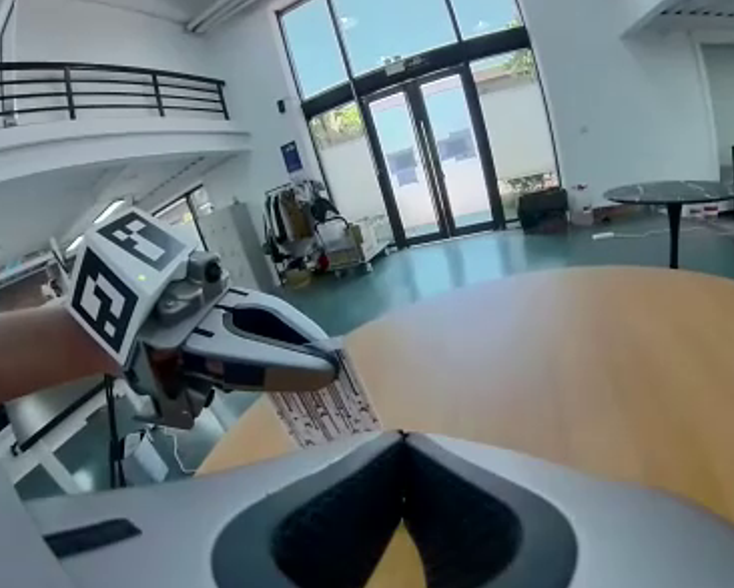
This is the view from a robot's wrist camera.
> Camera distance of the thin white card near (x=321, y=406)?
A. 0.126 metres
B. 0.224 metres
B
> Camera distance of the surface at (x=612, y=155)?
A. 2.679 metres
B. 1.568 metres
A
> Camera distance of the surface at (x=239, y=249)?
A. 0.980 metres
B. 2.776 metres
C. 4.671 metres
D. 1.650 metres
C
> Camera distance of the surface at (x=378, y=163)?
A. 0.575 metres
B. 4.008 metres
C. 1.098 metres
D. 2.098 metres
B
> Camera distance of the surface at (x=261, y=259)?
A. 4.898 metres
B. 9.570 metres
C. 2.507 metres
A
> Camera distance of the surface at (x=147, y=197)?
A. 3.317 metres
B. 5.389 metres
B
